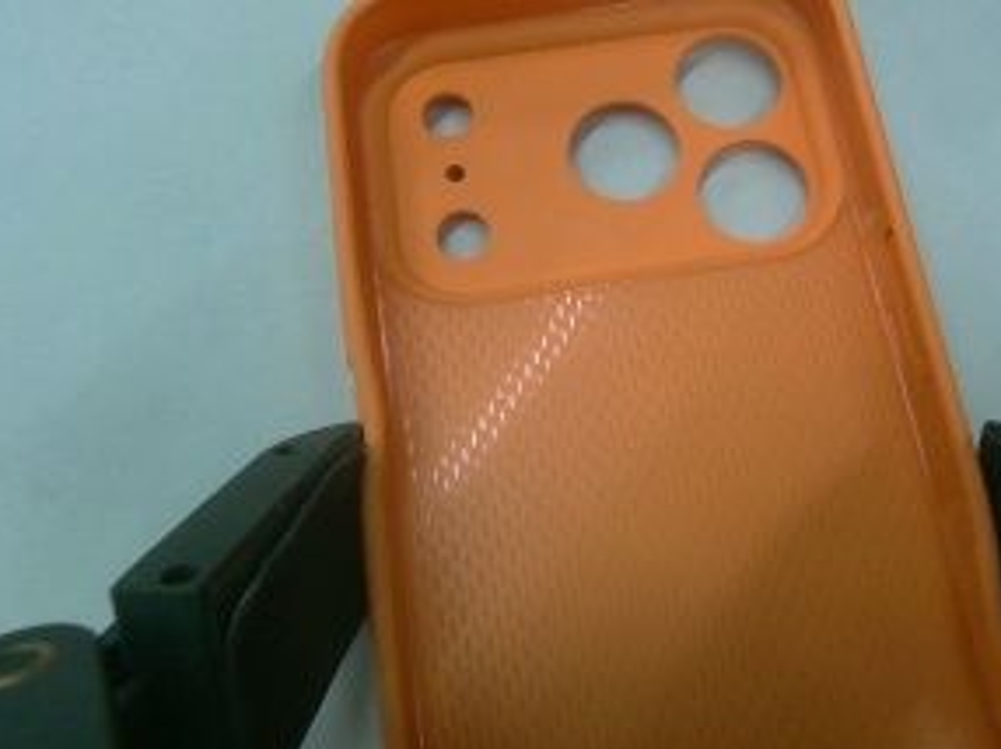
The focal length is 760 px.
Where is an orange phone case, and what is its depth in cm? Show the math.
Position in the image: (694, 638)
Edges: (374, 450), (956, 396)
Size in the image = √((956 − 374)² + (450 − 396)²) = 584 px
True size ≈ 6.8 cm
Distance = focal length × true size / size in the image = 760 × 6.8 / 584 = 8.8 cm
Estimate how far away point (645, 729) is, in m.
0.086
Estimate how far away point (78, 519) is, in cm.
10.2
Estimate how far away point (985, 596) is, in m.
0.084
